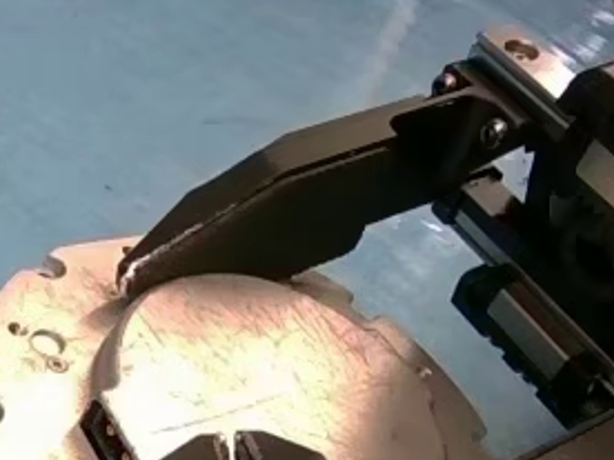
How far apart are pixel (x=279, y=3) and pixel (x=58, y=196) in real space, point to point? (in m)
0.236 m.

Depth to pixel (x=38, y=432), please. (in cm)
11.3 cm.

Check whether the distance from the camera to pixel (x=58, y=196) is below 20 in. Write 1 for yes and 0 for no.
1

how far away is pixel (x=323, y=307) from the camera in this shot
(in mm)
149 mm.

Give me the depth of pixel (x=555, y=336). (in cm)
16.4 cm.

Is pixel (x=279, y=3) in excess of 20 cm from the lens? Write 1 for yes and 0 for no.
1

